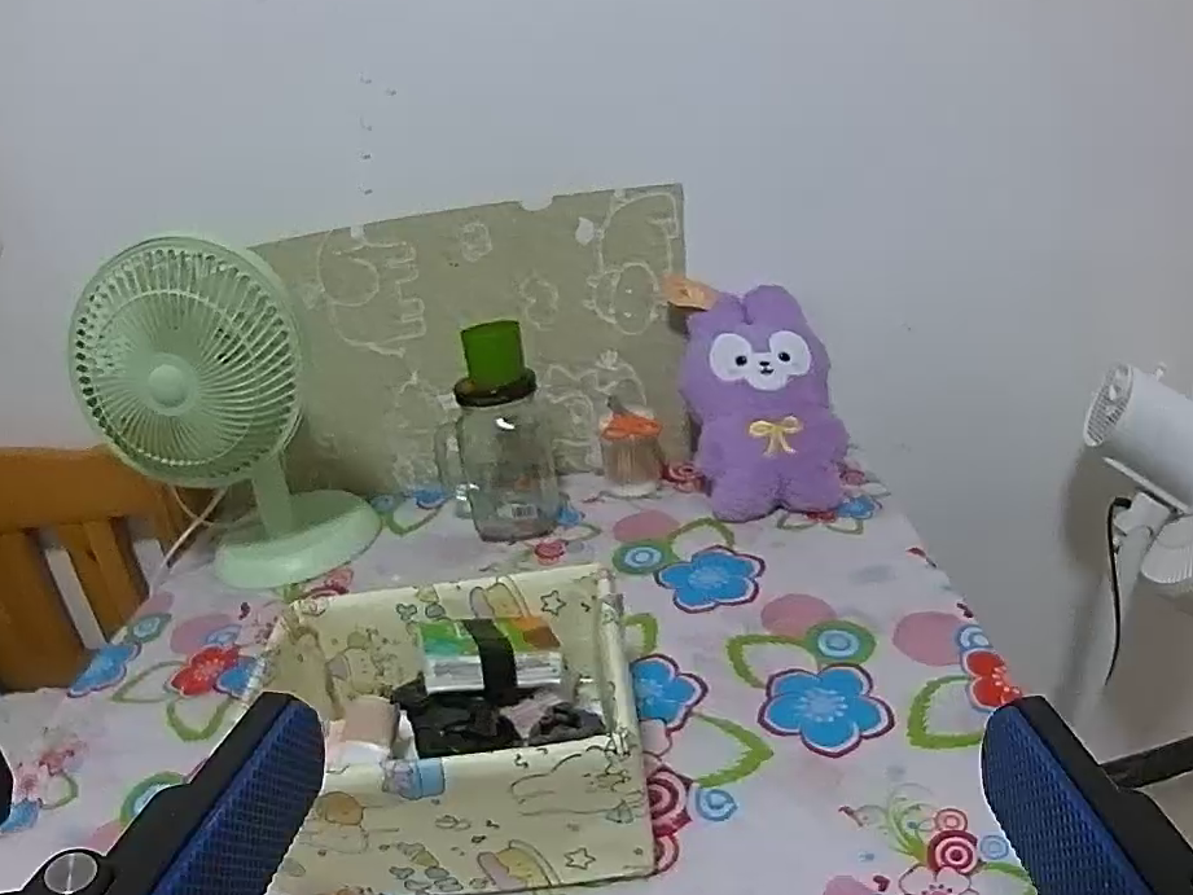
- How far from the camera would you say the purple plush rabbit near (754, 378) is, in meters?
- approximately 0.686 m
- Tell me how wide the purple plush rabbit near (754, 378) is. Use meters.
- approximately 0.116 m
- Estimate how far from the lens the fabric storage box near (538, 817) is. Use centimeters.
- approximately 32.4 cm
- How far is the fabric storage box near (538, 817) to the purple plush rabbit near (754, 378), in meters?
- approximately 0.452 m
